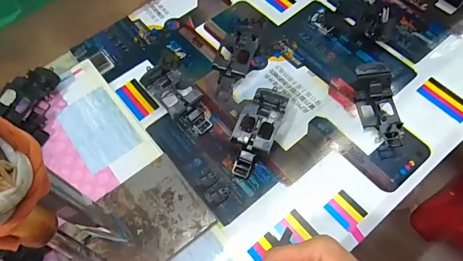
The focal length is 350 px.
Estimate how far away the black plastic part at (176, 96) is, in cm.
43.0
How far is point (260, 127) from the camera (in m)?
0.39
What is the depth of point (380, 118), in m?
0.41
